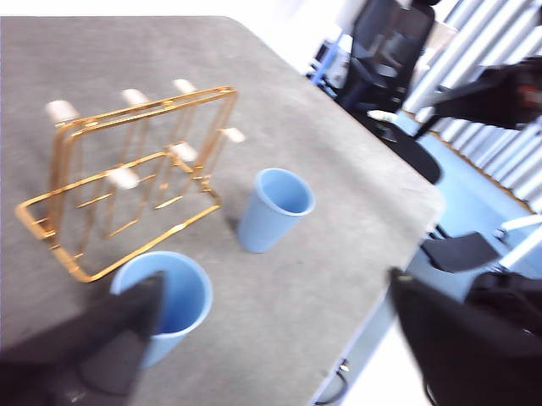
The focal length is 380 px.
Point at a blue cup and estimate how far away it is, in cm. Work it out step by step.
Pixel: (281, 199)
Edges: (237, 234), (300, 177)
Size in the image = √((300 - 237)² + (234 - 177)²) = 85 px
True size ≈ 12.2 cm
Distance from the camera = focal length · true size / size in the image = 380 · 12.2 / 85 = 54.5 cm
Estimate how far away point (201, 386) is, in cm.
40.3
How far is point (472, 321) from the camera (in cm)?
9.2
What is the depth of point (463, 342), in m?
0.092
